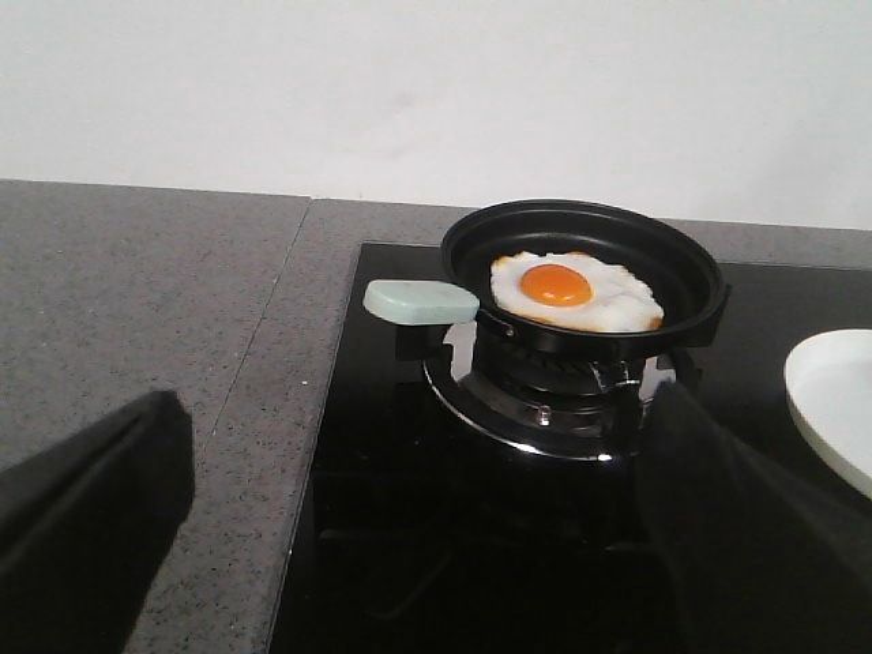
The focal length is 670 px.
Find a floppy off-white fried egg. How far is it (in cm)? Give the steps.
Pixel: (574, 292)
Edges: (491, 284), (652, 297)
Size in the image = √((652 - 491)² + (297 - 284)²) = 162 px
Physical size ≈ 9.6 cm
Depth = focal length · physical size / size in the image = 670 · 9.6 / 162 = 39.7 cm
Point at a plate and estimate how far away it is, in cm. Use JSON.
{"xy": [827, 368], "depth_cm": 44.8}
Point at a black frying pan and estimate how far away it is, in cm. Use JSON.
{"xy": [683, 275], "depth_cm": 42.2}
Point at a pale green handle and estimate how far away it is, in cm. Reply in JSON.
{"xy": [398, 300], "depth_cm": 29.2}
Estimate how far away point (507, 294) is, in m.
0.394
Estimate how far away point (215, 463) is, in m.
0.365
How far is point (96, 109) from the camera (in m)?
0.631
